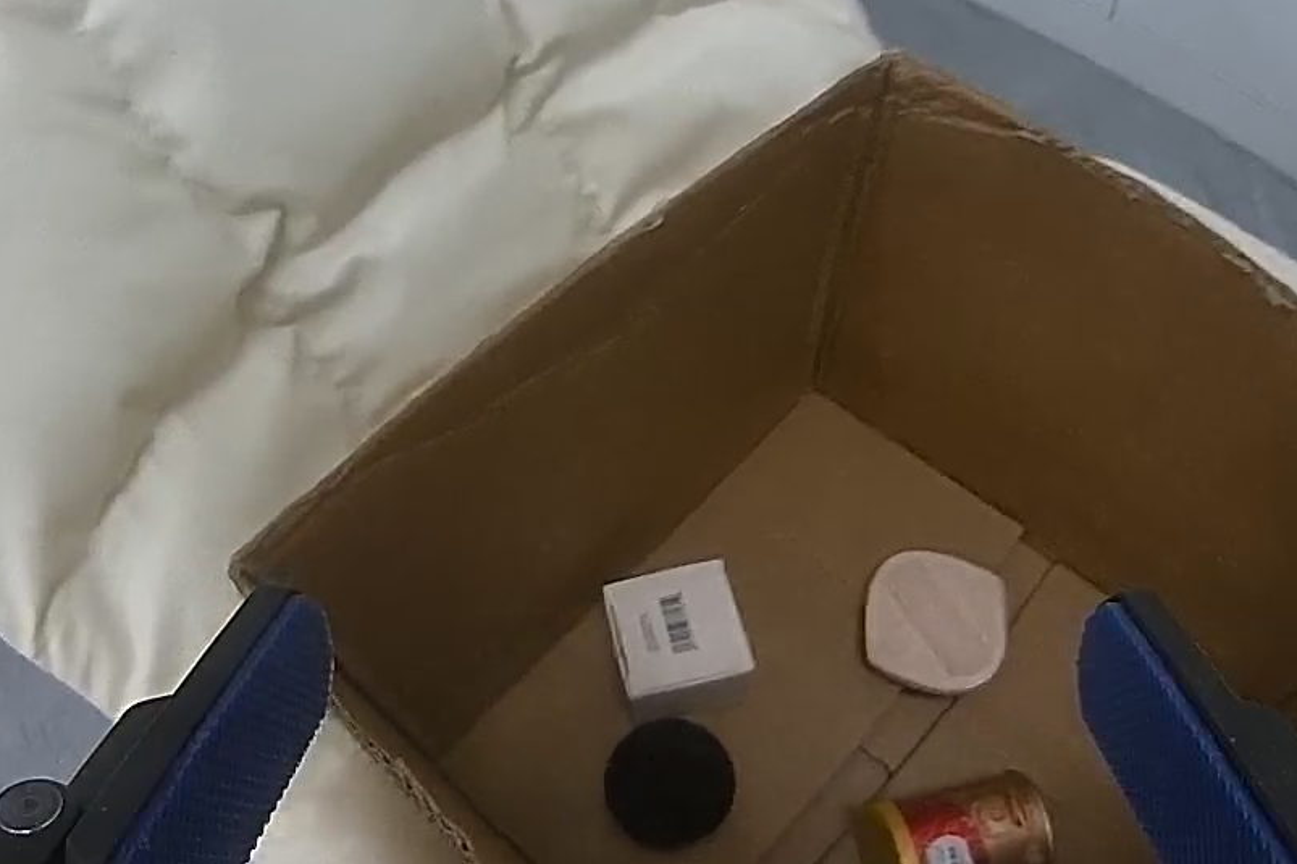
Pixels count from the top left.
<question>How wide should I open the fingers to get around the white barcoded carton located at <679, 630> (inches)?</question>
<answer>Approximately 2 inches</answer>
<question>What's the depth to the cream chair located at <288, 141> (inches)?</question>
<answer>Approximately 14 inches</answer>
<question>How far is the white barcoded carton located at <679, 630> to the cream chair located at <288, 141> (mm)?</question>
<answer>Approximately 248 millimetres</answer>
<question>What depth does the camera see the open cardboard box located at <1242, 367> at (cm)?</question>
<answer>Approximately 31 centimetres</answer>
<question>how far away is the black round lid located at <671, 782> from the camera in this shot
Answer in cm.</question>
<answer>Approximately 38 centimetres</answer>
